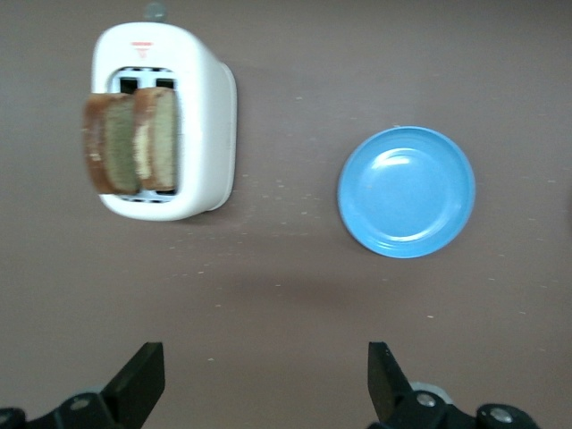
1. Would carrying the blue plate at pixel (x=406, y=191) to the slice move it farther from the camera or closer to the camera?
closer
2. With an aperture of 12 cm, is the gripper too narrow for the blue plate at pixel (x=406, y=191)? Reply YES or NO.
YES
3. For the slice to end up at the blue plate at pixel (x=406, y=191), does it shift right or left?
right
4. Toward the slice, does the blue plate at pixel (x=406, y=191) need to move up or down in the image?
up
